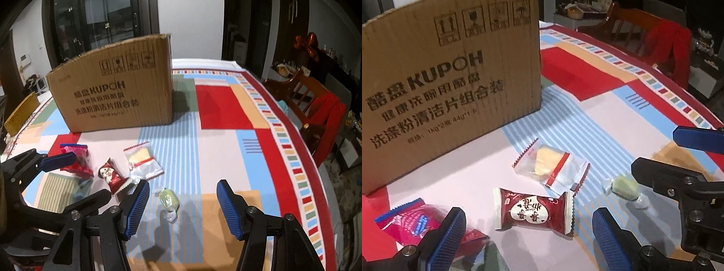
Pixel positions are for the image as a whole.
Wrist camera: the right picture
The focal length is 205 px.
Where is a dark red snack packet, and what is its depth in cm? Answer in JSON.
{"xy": [533, 212], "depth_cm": 14.5}
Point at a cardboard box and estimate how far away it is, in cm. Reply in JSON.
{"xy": [421, 86], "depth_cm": 14.1}
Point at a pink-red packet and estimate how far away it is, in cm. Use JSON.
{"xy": [414, 224], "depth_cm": 12.3}
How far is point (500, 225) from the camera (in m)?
0.154
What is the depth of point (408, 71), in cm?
12.5
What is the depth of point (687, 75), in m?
0.475
